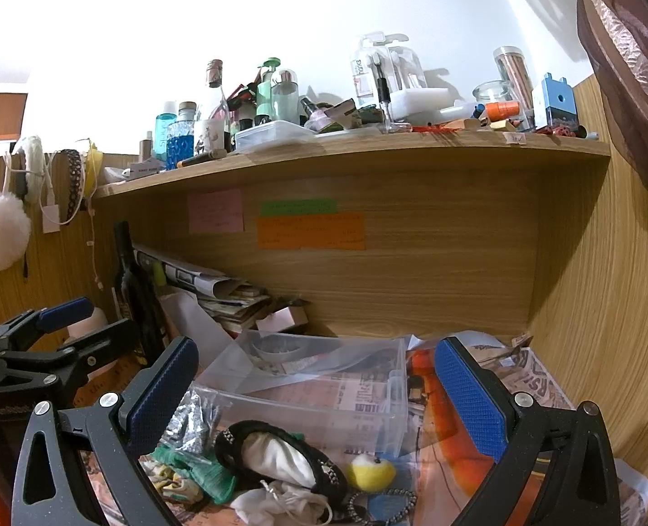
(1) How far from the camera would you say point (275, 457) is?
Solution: 20.9cm
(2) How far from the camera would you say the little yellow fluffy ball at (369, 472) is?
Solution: 20.5cm
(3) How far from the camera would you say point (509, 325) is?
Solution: 42.4cm
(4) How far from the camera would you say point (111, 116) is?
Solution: 61.3cm
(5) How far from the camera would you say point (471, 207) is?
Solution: 40.8cm
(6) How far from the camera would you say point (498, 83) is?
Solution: 25.8cm
